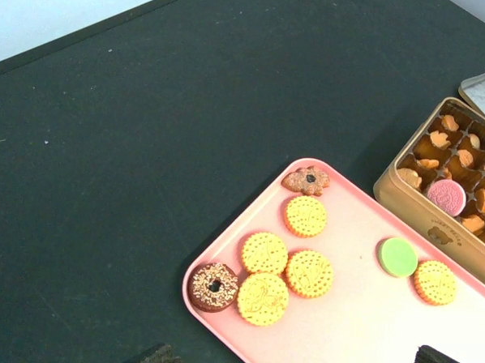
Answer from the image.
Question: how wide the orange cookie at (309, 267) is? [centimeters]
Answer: Edge to edge, the orange cookie at (309, 267) spans 4.8 cm.

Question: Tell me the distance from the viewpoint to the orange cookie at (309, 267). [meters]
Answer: The orange cookie at (309, 267) appears at a camera distance of 0.353 m.

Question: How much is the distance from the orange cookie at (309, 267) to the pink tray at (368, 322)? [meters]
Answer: Straight-line distance, the orange cookie at (309, 267) to the pink tray at (368, 322): 0.079 m.

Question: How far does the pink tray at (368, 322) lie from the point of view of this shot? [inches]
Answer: The camera is separated from the pink tray at (368, 322) by 13.7 in.

